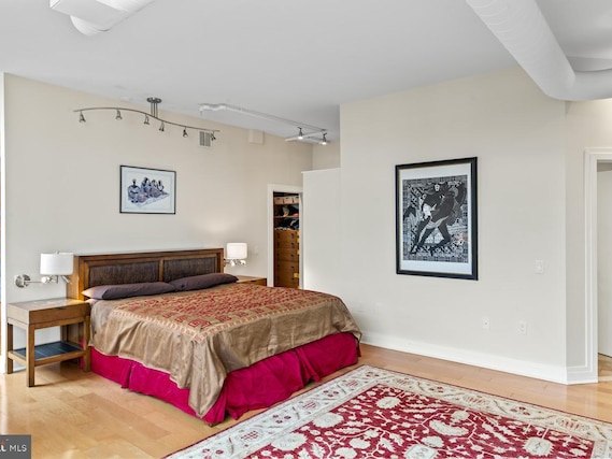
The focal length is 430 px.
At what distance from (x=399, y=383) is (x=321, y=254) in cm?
223

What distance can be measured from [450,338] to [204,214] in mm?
3421

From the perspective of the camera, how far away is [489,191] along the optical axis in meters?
4.13

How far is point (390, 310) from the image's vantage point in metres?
4.79

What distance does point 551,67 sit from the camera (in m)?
2.92

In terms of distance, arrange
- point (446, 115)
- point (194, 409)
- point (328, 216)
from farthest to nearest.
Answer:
point (328, 216)
point (446, 115)
point (194, 409)

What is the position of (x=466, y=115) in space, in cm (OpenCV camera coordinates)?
(158, -113, 426)

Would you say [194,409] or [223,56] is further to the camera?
[223,56]

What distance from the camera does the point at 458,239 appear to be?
14.0 ft

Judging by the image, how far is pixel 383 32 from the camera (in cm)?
321

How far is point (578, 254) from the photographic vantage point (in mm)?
3809

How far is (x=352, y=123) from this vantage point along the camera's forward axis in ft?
16.7

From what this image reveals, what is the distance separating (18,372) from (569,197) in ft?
17.1

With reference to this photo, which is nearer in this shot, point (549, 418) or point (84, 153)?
point (549, 418)

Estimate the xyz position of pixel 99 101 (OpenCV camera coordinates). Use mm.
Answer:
(-2284, -1416, 4728)

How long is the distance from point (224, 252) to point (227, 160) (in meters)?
1.30

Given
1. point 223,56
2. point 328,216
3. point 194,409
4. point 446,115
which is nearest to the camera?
point 194,409

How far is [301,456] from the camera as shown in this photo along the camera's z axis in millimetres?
2510

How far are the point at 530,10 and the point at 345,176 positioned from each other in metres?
2.99

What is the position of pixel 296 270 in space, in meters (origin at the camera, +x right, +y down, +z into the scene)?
(-0.17, 0.72, 7.56)

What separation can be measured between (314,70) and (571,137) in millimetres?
2352

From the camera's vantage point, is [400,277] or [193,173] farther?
[193,173]

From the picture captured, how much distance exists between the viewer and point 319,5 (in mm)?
2808
